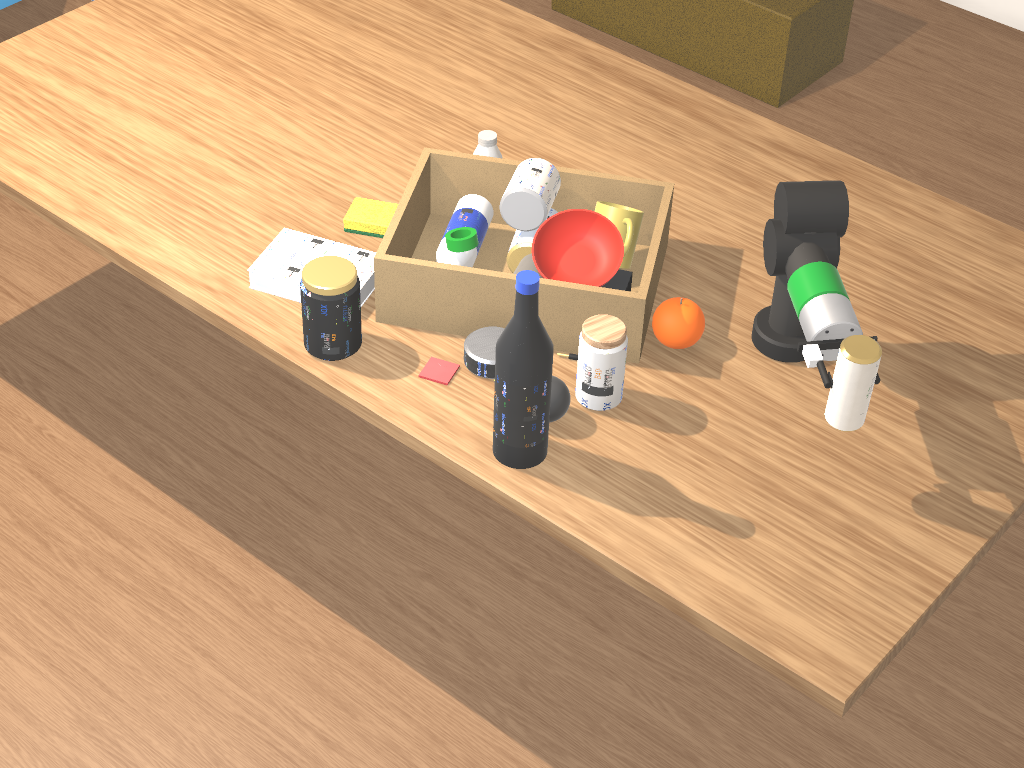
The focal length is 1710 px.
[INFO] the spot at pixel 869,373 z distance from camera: 2.17 metres.
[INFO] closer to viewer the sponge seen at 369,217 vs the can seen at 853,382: The can.
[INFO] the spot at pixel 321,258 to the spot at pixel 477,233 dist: 0.29 metres.
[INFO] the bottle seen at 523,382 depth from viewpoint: 2.23 metres.
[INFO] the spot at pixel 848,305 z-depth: 2.28 metres.
